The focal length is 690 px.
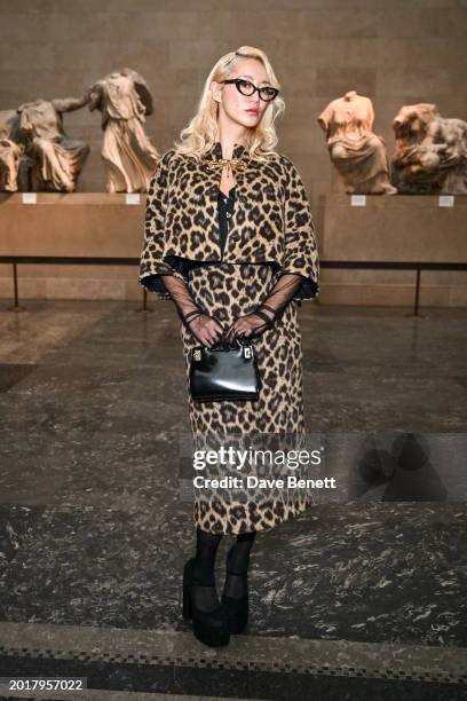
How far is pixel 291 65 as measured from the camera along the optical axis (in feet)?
44.3

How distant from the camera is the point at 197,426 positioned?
6.92 ft

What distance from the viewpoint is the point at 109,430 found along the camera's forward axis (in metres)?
4.23

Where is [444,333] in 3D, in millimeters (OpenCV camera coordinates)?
(2328, -183, 7648)

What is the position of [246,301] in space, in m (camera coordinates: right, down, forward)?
(0.04, -0.14, 2.03)

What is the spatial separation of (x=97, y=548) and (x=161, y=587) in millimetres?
402

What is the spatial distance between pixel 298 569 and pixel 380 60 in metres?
12.8

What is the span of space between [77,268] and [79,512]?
7.34 meters

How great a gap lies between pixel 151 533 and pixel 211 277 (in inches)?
54.3

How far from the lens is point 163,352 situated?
21.0 ft

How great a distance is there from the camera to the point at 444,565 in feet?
8.86

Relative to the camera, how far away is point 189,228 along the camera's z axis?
198 centimetres

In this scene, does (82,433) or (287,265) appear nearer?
(287,265)

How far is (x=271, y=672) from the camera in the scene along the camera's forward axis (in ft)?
6.81

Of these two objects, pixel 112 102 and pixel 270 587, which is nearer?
pixel 270 587

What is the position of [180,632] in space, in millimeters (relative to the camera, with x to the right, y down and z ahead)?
(-174, 921, 2264)

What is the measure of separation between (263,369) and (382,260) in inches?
309

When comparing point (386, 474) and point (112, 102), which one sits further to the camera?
point (112, 102)

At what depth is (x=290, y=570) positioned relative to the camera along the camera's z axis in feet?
8.70

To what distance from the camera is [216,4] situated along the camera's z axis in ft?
43.8

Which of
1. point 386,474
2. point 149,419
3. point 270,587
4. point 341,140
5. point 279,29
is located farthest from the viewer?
point 279,29

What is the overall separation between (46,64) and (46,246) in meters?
5.88

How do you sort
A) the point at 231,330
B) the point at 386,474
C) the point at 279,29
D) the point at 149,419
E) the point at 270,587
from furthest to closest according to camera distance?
1. the point at 279,29
2. the point at 149,419
3. the point at 386,474
4. the point at 270,587
5. the point at 231,330
